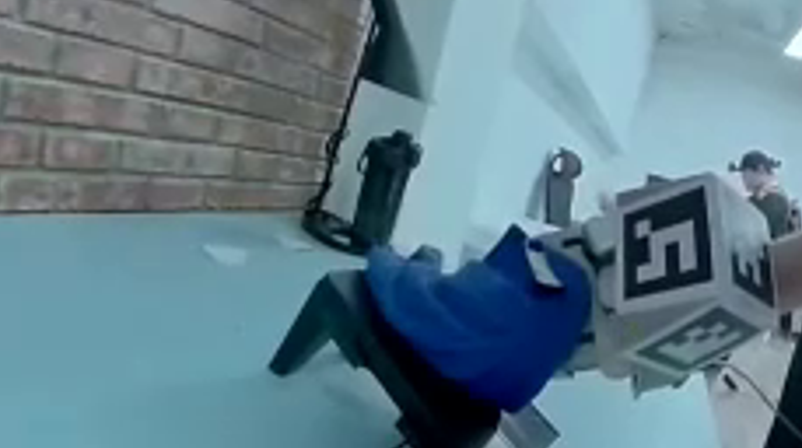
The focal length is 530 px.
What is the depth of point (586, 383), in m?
0.56
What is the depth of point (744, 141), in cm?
449.8
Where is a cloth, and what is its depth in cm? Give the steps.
Position in the image: (485, 323)
Endpoints: (422, 355), (530, 246)
Apparent size = sqrt((530 - 422)^2 + (355 - 246)^2) = 153 px
Real size: about 9.5 cm
Distance = focal length * real size / apparent size = 530 * 9.5 / 153 = 32.9 cm
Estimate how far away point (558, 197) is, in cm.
286.3
